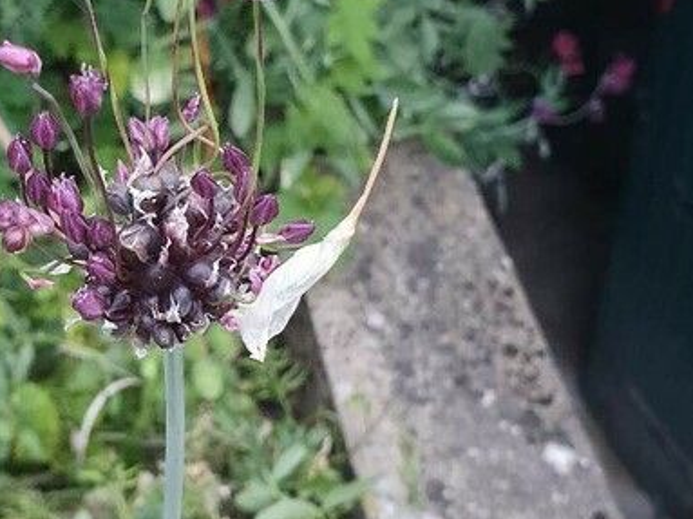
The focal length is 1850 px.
how long the white petal fragment in real life Measured along its longest side, the white petal fragment is about 1.6 inches.
